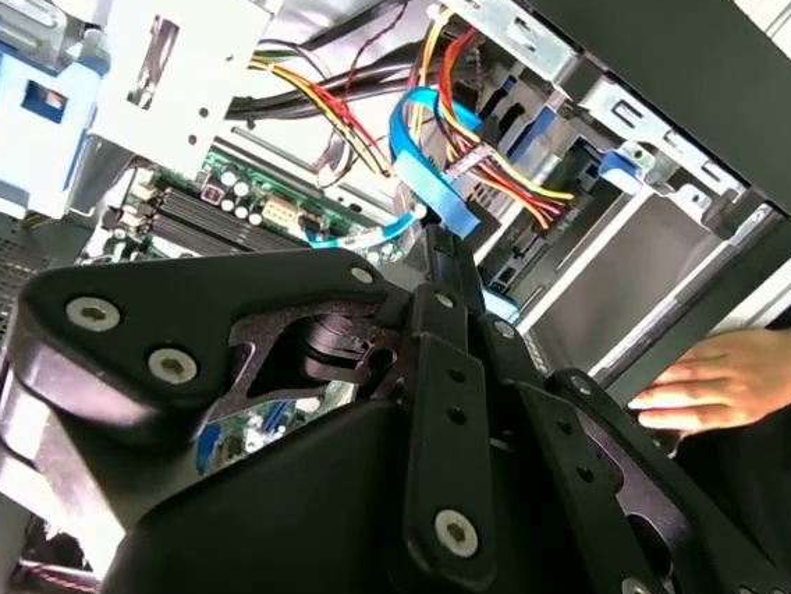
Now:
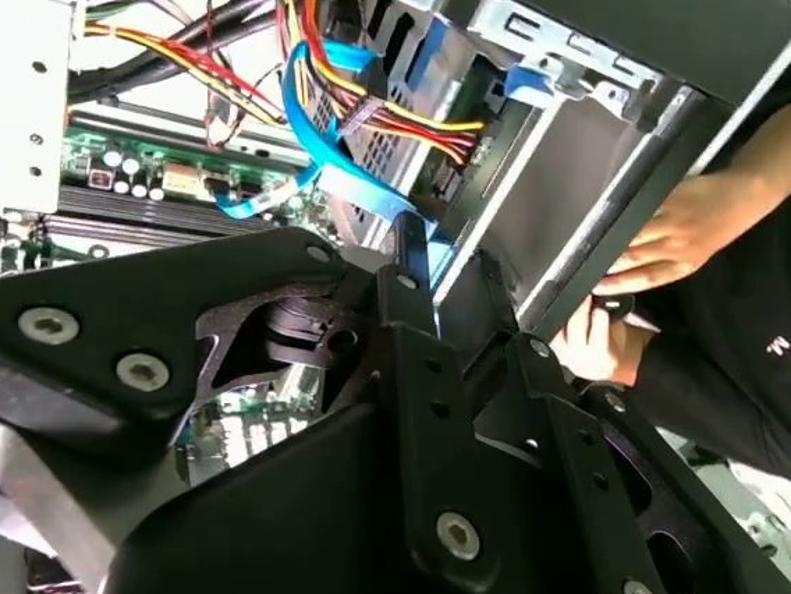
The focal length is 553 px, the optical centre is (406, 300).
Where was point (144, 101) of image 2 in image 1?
[272, 138]
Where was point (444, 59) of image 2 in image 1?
[547, 139]
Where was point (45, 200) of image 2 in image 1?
[190, 166]
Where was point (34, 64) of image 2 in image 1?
[226, 58]
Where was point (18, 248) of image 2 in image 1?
[121, 240]
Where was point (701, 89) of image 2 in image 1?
[780, 209]
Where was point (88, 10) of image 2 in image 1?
[255, 52]
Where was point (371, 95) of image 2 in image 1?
[484, 142]
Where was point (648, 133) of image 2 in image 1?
[725, 240]
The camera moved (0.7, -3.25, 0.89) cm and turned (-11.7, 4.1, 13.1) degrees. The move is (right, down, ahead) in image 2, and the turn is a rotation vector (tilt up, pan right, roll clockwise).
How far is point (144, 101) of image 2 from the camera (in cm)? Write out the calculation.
In image 1: (272, 138)
Lens distortion: small
Without the rotation = (272, 138) rotated by (11.7, -4.1, -13.1) degrees = (166, 46)
Disparity in y = 46 − 101 = -55 px
Pixels from centre = 46 − 300 = -254 px
Depth = (focal length × move down − pixels from centre × move ahead) ÷ disparity = (553 × (-3.25) − (-254) × 0.89) ÷ (-55) = (-1797.25 − (-226.06)) ÷ (-55) = -1571.19 ÷ (-55) = 28.6 cm
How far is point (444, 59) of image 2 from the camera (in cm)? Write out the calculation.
In image 1: (547, 139)
Lens distortion: small
Without the rotation = (547, 139) rotated by (11.7, -4.1, -13.1) degrees = (460, -16)
Disparity in y = -16 − 59 = -75 px
Pixels from centre = -16 − 300 = -316 px
Depth = (focal length × move down − pixels from centre × move ahead) ÷ disparity = (553 × (-3.25) − (-316) × 0.89) ÷ (-75) = (-1797.25 − (-281.24)) ÷ (-75) = -1516.01 ÷ (-75) = 20.2 cm
